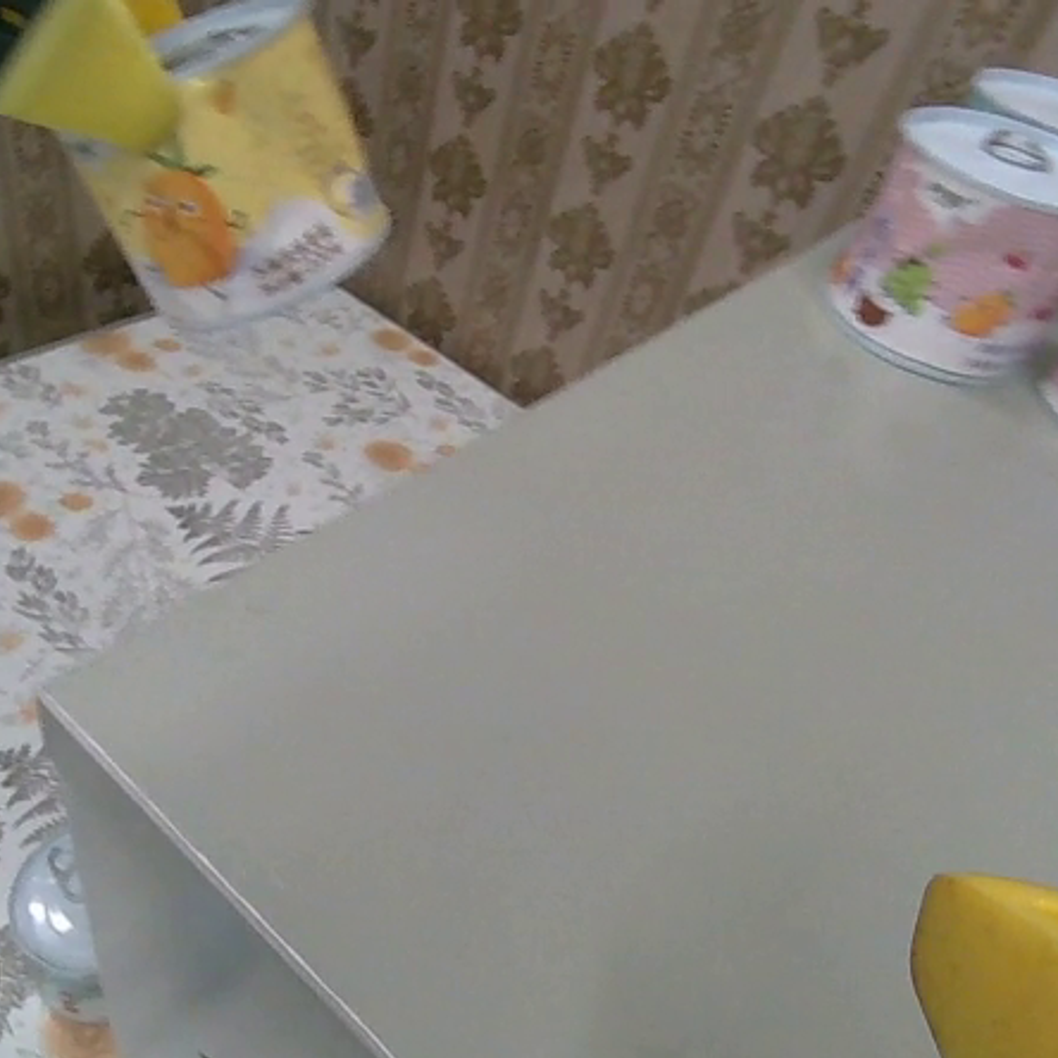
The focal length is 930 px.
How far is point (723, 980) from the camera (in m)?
0.149
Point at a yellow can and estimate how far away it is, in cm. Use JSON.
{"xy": [237, 220], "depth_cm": 23.6}
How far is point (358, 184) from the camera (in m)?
0.251
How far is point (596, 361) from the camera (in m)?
0.819
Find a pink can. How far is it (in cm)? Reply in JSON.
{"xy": [985, 232], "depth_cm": 27.8}
